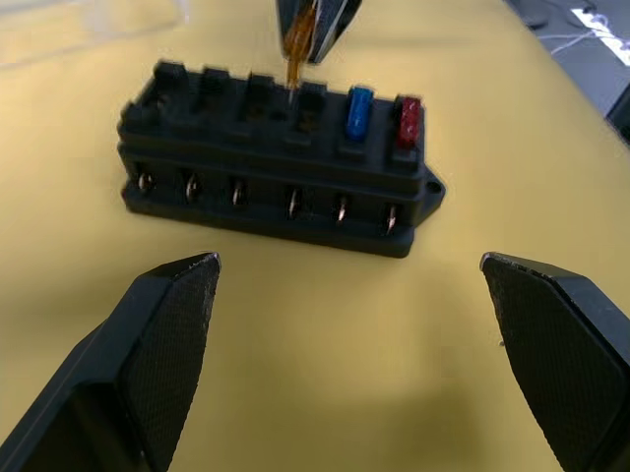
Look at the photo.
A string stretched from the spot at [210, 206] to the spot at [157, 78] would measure 4.4 cm.
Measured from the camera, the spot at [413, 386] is 9.9 cm away.
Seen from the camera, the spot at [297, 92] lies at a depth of 12.5 cm.
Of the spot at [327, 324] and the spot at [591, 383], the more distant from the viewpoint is the spot at [327, 324].
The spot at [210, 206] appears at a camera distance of 12.8 cm.
